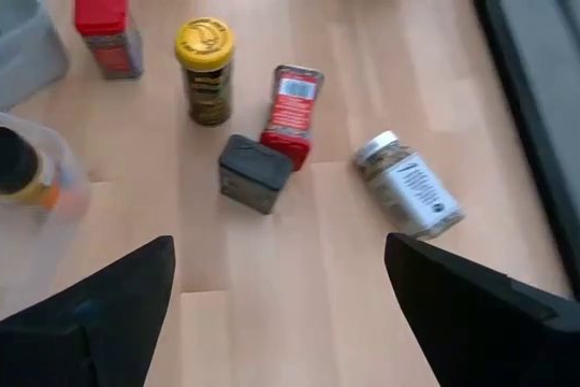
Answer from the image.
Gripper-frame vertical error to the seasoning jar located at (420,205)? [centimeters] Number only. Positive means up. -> -6.7
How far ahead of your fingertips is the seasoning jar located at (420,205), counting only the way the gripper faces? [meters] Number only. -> 0.198
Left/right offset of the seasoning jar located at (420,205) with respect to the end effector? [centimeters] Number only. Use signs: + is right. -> 15.1
